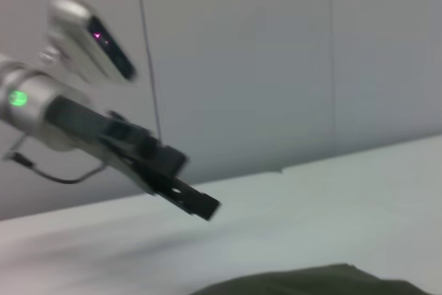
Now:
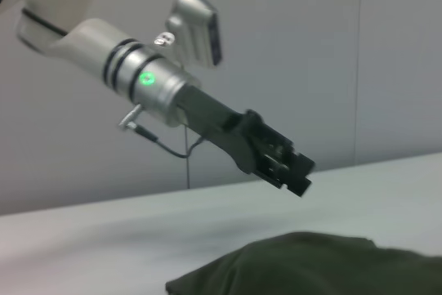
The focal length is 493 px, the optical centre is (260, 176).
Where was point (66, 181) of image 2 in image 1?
[35, 190]
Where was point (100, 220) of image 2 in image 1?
[70, 230]
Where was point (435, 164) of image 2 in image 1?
[416, 151]
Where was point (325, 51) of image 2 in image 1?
[299, 42]
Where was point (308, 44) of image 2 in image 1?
[280, 35]
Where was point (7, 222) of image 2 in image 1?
out of view
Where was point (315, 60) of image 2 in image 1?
[289, 51]
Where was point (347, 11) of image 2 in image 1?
out of view
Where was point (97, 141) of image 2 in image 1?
hidden
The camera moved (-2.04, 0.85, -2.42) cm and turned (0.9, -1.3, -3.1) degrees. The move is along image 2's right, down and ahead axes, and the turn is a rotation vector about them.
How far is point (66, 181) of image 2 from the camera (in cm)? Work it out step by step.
In image 1: (35, 190)
Lens distortion: small
Corrected for the turn = (35, 190) rotated by (-0.9, 1.3, 3.1) degrees = (48, 186)
Disparity in x = 48 − 66 = -18 px
Pixels from centre = 48 − 260 = -212 px
Depth = (focal length × move right − pixels from centre × move ahead) / disparity = (493 × (-2.04) − (-212) × (-2.42)) / (-18) = (-1005.72 − 513.04) / (-18) = -1518.76 / (-18) = 84.4 cm
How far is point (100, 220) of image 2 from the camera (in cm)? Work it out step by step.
In image 1: (70, 230)
Lens distortion: small
Corrected for the turn = (70, 230) rotated by (-0.9, 1.3, 3.1) degrees = (80, 227)
Disparity in x = 80 − 100 = -20 px
Pixels from centre = 80 − 260 = -180 px
Depth = (focal length × move right − pixels from centre × move ahead) / disparity = (493 × (-2.04) − (-180) × (-2.42)) / (-20) = (-1005.72 − 435.6) / (-20) = -1441.32 / (-20) = 72.1 cm
